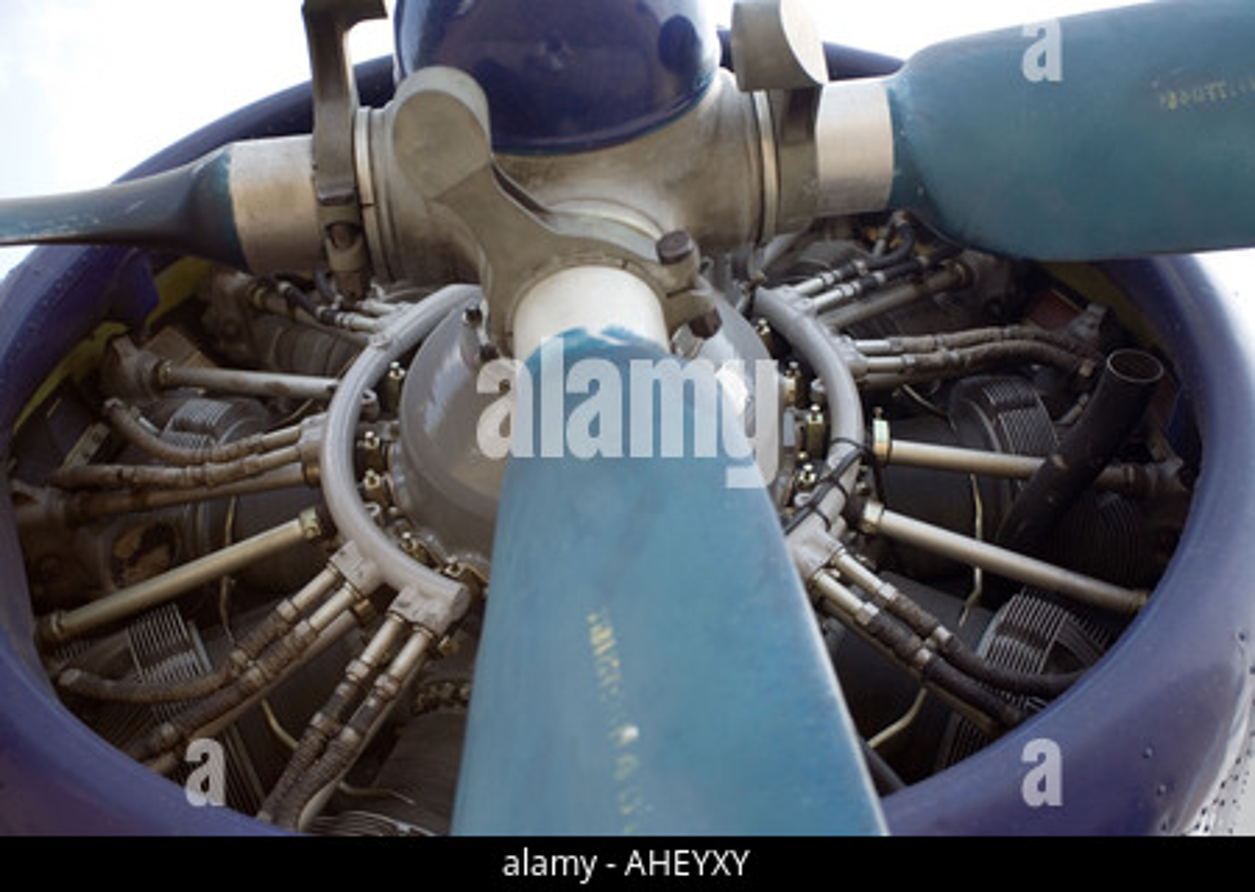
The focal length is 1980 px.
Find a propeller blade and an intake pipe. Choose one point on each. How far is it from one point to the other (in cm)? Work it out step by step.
Propeller blade: pixel (645, 628), depth ≈ 120.5 cm
Intake pipe: pixel (1083, 450), depth ≈ 186.4 cm
Gap in the image plane ≈ 43.2 cm
Depth gap = 186.4 - 120.5 = 65.9 cm
Distance = sqrt(gap in the image plane^2 + depth gap^2) = sqrt(43.2^2 + 65.9^2) = 78.8 cm
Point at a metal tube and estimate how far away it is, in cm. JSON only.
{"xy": [171, 583], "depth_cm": 189.2}
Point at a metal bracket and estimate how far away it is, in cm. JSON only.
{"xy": [517, 216], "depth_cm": 146.6}
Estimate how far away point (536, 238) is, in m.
1.480
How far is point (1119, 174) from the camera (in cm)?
159.3
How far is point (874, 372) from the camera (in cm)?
203.5
